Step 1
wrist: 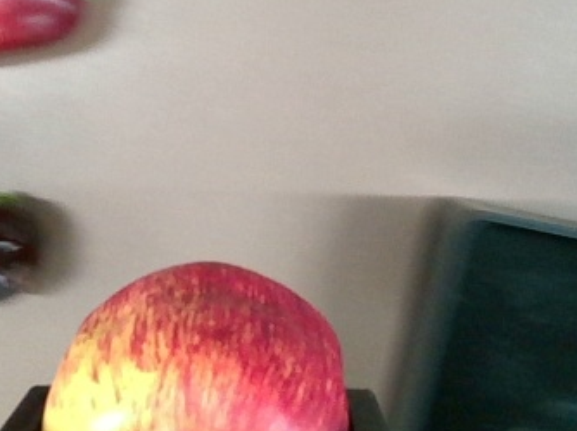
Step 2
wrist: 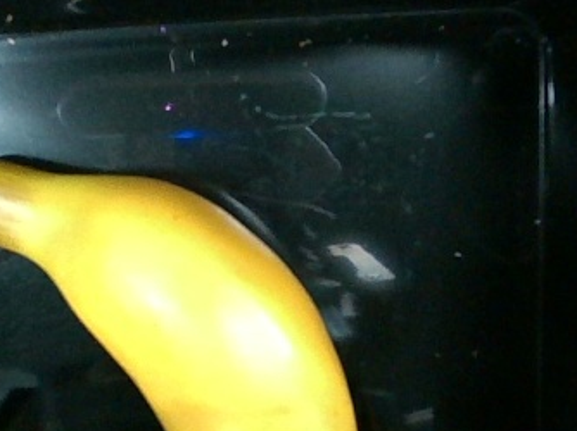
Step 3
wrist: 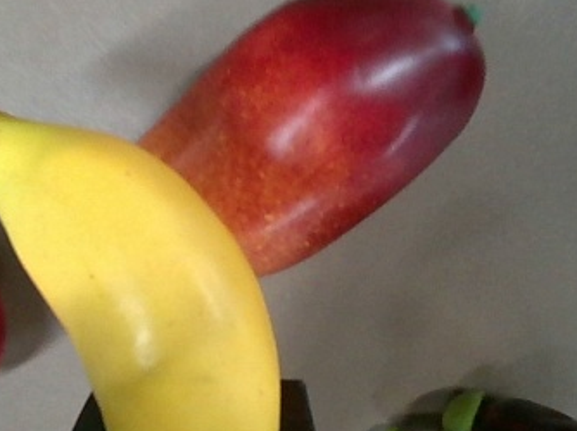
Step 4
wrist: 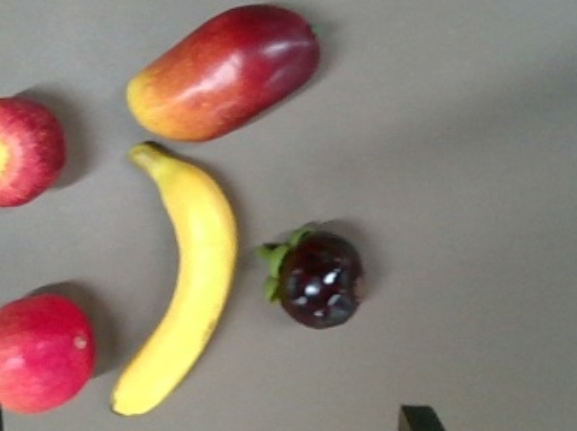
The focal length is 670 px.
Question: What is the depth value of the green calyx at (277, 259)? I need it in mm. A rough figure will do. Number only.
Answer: 434

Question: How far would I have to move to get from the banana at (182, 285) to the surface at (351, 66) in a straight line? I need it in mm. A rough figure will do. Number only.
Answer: 180

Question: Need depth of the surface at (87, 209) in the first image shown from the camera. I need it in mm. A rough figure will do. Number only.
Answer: 406

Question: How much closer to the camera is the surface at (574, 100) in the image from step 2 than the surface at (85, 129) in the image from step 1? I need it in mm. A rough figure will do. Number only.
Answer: 245

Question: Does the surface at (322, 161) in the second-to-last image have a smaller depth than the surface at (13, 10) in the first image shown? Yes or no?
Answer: yes

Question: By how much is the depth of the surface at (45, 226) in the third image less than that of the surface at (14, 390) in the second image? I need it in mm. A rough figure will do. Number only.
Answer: 22

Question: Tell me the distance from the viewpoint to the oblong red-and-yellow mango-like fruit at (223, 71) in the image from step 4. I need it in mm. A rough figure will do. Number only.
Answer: 383

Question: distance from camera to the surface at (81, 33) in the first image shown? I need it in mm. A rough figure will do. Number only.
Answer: 385

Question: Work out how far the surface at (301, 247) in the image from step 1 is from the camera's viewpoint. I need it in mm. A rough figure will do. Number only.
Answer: 407

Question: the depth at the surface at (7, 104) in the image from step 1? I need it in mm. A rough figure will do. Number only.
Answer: 395

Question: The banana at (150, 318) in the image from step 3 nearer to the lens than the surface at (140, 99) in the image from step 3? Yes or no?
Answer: yes

